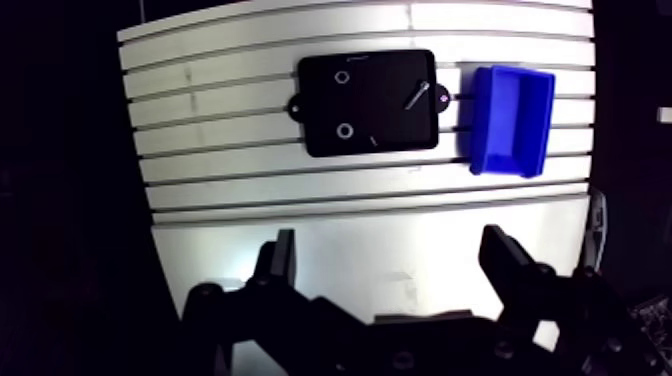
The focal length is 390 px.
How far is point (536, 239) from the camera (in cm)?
60.5
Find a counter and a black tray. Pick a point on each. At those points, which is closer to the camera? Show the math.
Counter: at (251, 180), depth ≈ 61.1 cm
Black tray: at (385, 85), depth ≈ 54.0 cm
Comparison: 54.0 < 61.1
Answer: black tray
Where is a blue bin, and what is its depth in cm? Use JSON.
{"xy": [511, 121], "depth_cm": 54.9}
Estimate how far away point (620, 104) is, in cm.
133.1
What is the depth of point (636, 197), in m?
1.474
